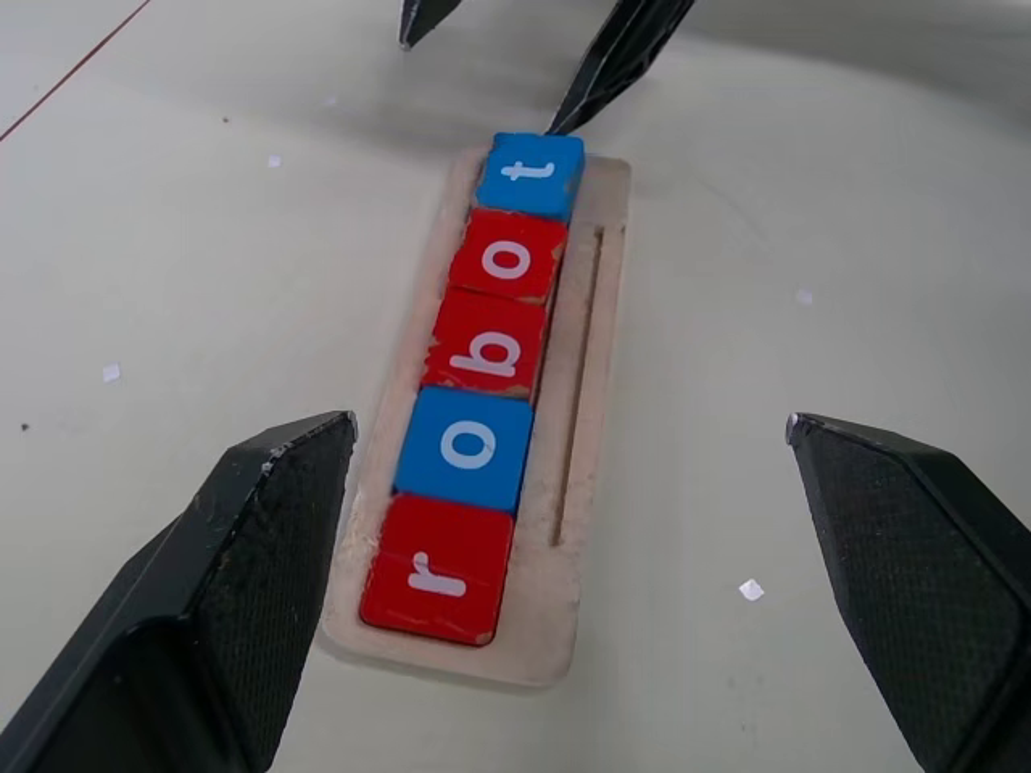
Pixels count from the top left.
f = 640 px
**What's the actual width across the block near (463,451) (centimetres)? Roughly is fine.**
3cm

